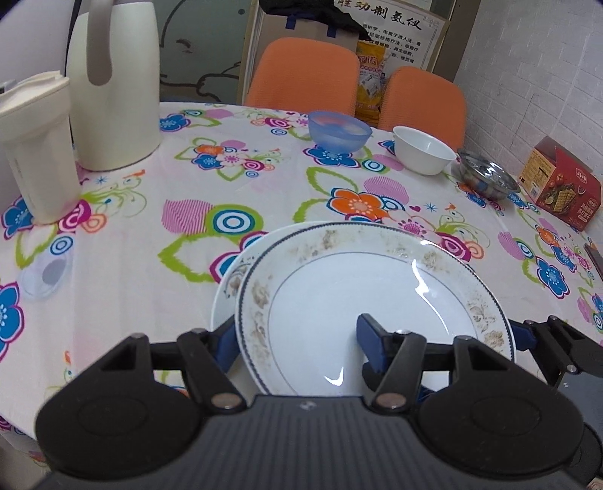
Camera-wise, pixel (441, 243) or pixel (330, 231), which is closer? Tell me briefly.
Pixel (330, 231), it seems.
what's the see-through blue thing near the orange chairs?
It's a translucent blue bowl.
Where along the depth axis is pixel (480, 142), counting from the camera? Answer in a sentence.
The depth is 100.0 centimeters.
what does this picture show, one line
A gripper's view of a flower-patterned table with plates, bowls and a few containers on it, and orange chairs behind.
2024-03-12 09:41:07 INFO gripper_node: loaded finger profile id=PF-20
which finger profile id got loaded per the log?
The log shows finger profile PF-20 was loaded.
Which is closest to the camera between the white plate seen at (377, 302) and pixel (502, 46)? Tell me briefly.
Closer: the white plate seen at (377, 302)
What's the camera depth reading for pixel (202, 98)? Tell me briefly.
Roughly 129.5 centimeters from the viewpoint.
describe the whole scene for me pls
A black and blue gripper is at a table covered with a colourful floral tablecloth, with patterned-rim dinnerware right in front of it. Bowls, a red box and tall pale containers are spread around the table. Two orange chairs stand on the far side, near a pale brick-patterned wall.
